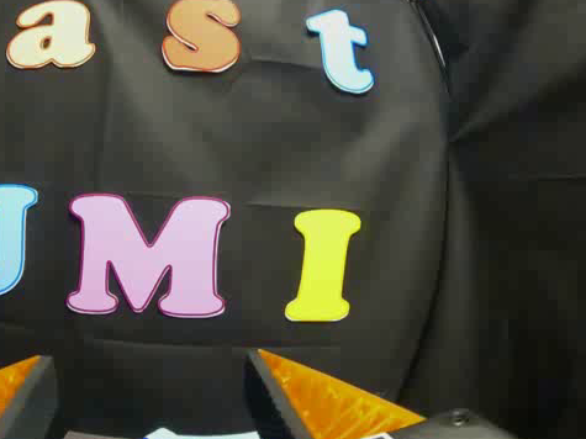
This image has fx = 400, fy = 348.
nearer to lens (the spot at pixel (394, 347) / the spot at pixel (40, 324)): spot at pixel (40, 324)
camera-to-spot at pixel (16, 169) distance (centimetres): 68.6
depth reading for the spot at pixel (470, 237) (centimetres): 93.6
